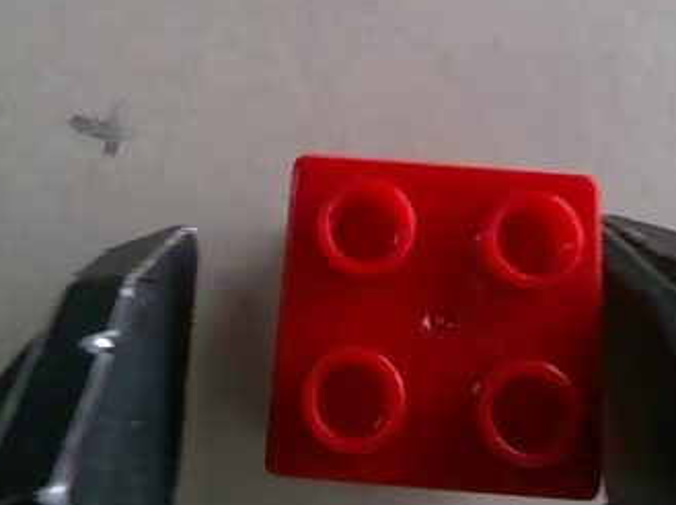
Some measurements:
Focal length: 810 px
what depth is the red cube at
3.4 inches.
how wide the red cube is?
1.3 inches.
